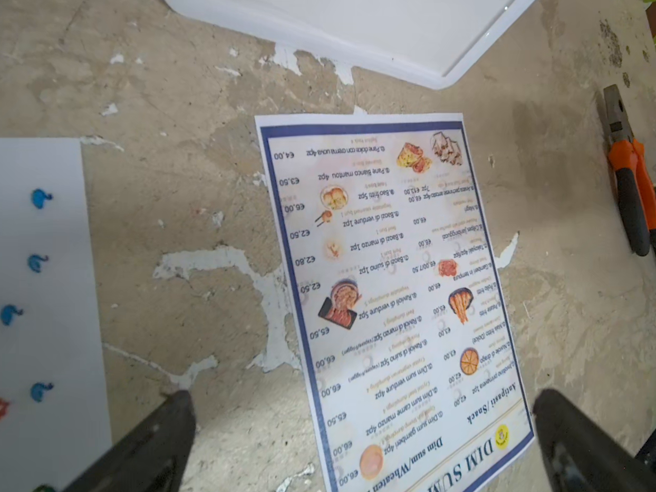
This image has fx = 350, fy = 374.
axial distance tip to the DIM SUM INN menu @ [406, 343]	79 mm
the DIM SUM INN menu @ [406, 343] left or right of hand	right
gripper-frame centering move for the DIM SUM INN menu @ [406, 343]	19 mm right; 59 mm down
